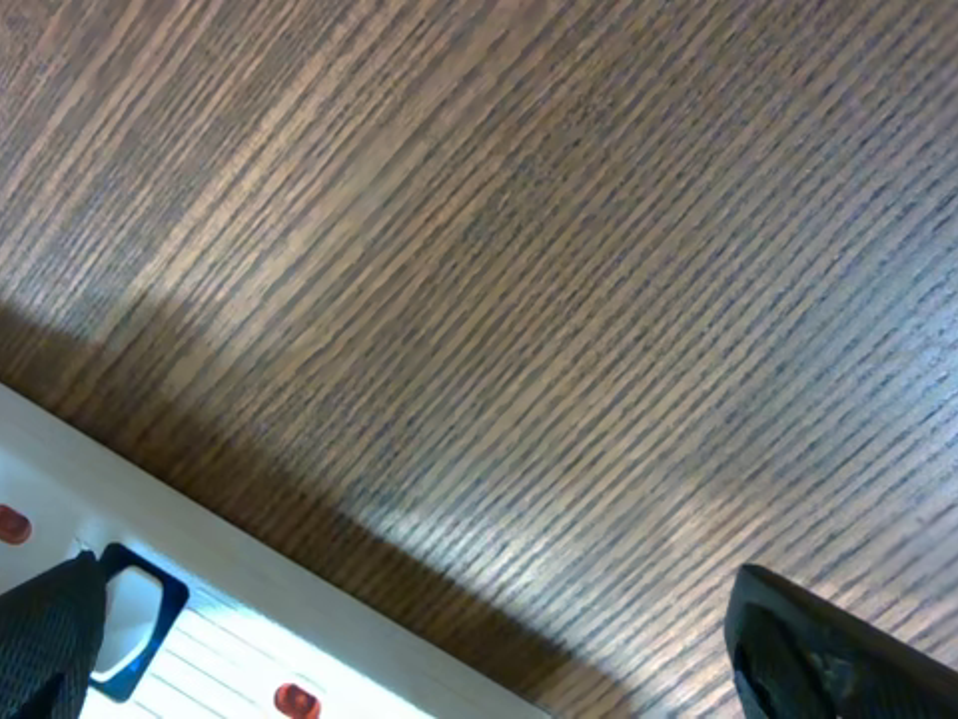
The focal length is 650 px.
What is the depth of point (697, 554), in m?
0.110
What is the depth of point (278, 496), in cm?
12.0
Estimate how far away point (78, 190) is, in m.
0.115
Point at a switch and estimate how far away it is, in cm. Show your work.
Location: (132, 612)
Edges: (122, 667), (139, 569)
Size in pixels = sqrt((139 - 122)^2 + (667 - 569)^2) = 99 px
Actual size: about 1.5 cm
Depth = focal length * actual size / size in pixels = 650 * 1.5 / 99 = 9.8 cm
